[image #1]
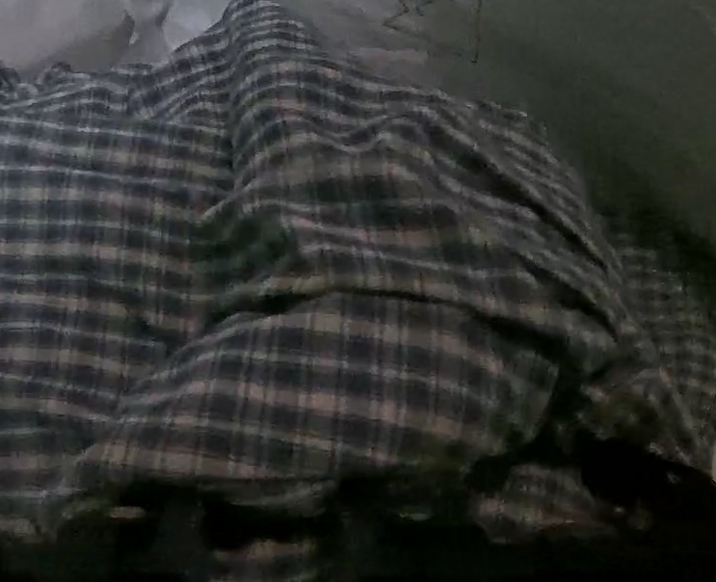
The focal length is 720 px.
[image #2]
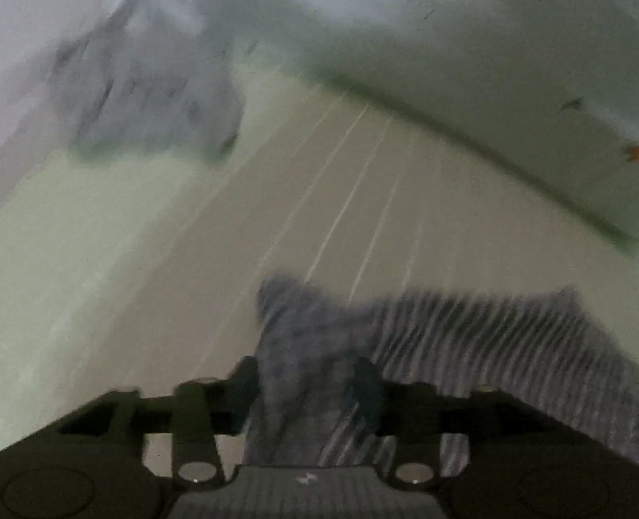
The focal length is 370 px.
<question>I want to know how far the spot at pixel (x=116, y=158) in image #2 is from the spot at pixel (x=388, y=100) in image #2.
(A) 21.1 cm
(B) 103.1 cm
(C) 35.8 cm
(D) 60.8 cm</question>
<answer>C</answer>
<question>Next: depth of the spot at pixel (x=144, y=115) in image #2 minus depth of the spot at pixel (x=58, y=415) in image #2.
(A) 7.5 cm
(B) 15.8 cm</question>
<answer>B</answer>
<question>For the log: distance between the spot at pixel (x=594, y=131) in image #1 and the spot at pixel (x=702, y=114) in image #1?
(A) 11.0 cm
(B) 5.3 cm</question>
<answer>B</answer>
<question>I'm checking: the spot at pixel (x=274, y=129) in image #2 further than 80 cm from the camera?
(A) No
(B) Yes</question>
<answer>A</answer>
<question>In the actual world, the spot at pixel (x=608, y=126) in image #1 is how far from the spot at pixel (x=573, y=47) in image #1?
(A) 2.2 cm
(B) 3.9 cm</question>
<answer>B</answer>
